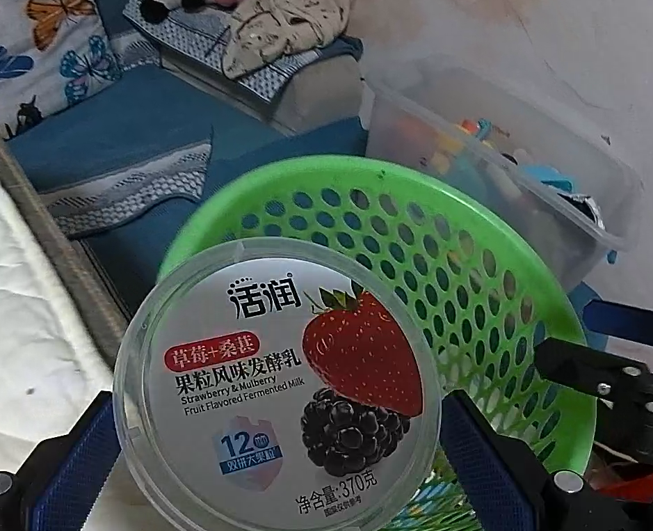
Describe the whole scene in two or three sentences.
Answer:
A gripper's dark jaws are on either side of a round tub of strawberry-flavored fermented milk, seen from above its lid. Behind it are a bright green basket with oval holes and a translucent plastic bin holding small colorful items. Blue fabric with patterned trim, a butterfly-print cloth and a pale quilted surface fill the left side, with a pale wall at the upper right.
How far into the scene is the green basket at (x=510, y=307), counting from the camera in cm? Answer in JSON.
Answer:
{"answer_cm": 30.3}
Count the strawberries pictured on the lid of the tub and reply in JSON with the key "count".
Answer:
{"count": 1}
Is the spot at pixel (x=31, y=384) at less than 30 cm from the camera? Answer in JSON.
Answer:
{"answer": true}
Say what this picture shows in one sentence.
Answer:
A gripper is positioned around a round tub of fruit-flavored fermented milk, with a green perforated basket, a clear plastic bin and blue fabric behind it.
Depth of the round yogurt tub at (x=281, y=398) from the viewer in cm? Answer in JSON.
Answer:
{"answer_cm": 9.8}
